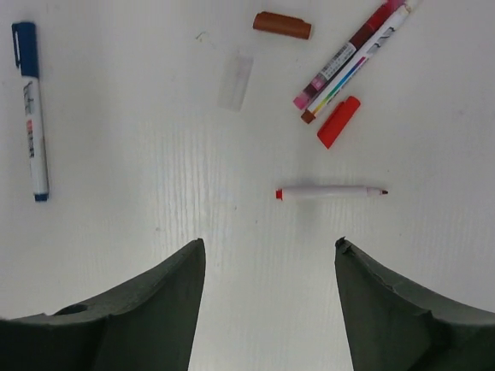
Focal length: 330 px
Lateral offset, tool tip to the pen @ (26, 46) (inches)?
left: 7.4

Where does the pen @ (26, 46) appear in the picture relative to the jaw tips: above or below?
above

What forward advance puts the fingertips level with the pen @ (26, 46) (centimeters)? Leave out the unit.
17.5

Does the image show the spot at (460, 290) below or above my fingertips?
below

